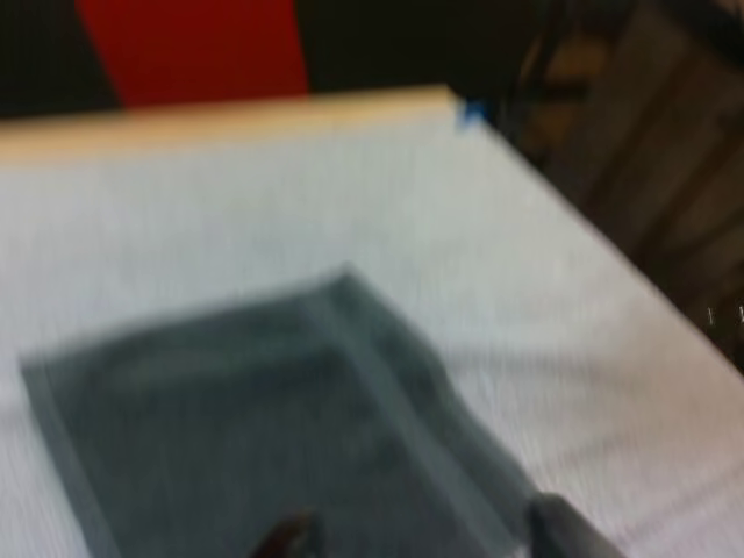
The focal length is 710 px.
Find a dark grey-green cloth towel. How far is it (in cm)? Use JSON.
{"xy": [194, 430], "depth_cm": 43.9}
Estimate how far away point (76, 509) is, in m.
0.392
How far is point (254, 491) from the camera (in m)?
0.424
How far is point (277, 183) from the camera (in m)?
0.594
